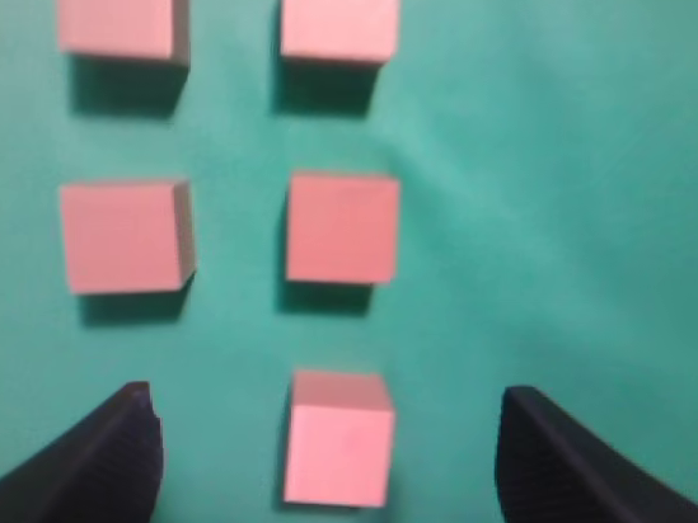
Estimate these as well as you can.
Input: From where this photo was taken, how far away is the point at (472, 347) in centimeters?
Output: 20.6 centimeters
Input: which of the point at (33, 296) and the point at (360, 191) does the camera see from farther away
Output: the point at (33, 296)
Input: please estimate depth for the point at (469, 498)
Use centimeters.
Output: 21.8 centimeters
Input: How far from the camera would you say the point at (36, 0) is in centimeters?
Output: 17.4 centimeters
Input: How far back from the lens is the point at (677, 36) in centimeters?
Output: 19.3 centimeters
